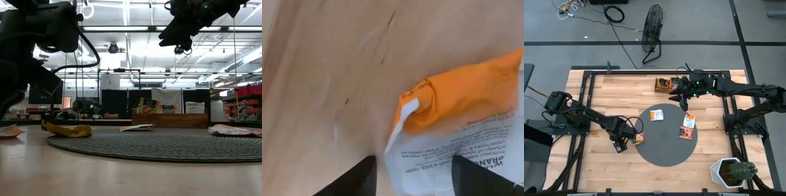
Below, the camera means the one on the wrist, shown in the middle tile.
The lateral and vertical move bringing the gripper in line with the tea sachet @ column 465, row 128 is 1.9cm to the right and 2.2cm up.
